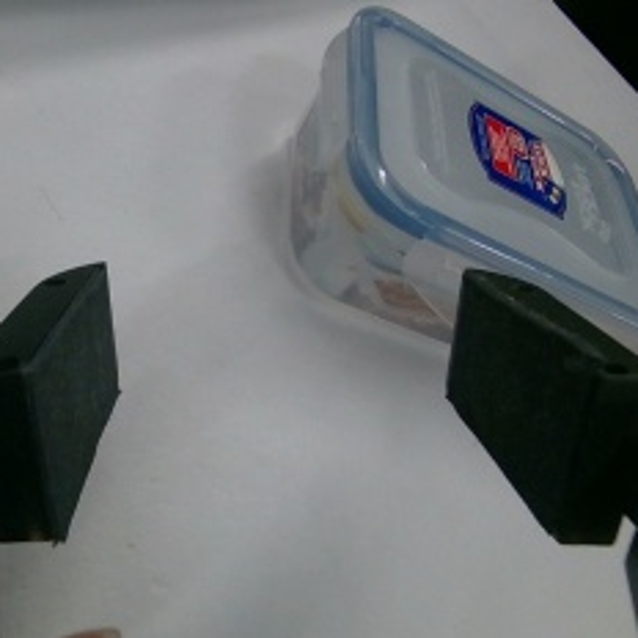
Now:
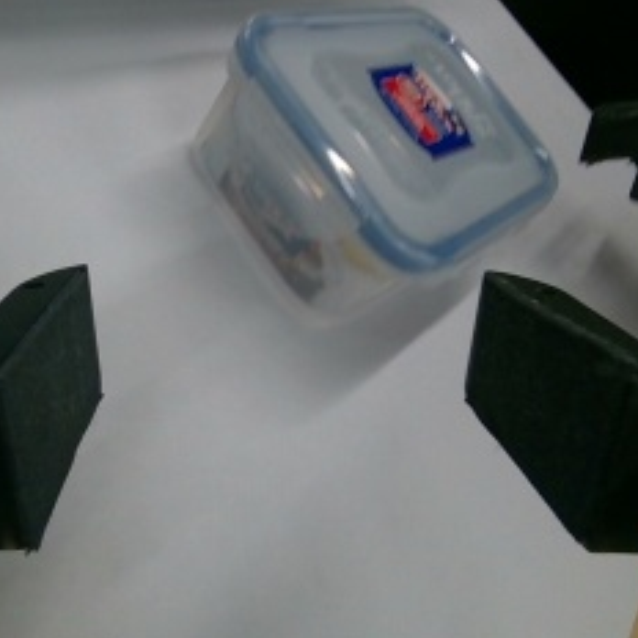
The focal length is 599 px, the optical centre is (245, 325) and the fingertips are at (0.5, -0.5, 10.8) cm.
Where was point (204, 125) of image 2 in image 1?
[304, 114]
